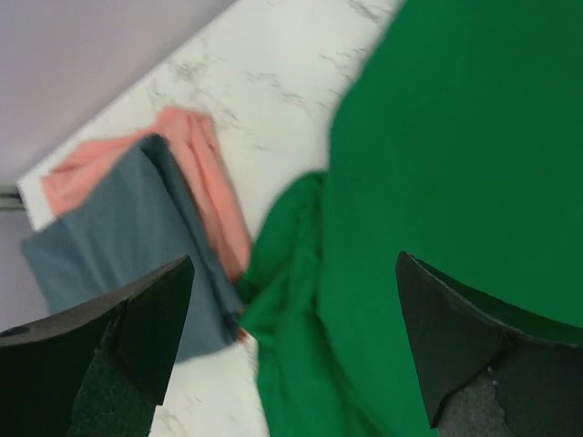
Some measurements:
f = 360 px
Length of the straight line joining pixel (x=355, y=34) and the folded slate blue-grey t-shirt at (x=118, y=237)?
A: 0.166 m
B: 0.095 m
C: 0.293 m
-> C
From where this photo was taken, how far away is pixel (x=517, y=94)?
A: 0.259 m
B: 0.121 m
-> A
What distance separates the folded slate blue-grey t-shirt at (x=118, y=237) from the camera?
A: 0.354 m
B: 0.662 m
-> A
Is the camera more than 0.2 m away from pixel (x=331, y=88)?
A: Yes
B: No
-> A
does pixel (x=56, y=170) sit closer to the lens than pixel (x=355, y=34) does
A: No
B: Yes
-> A
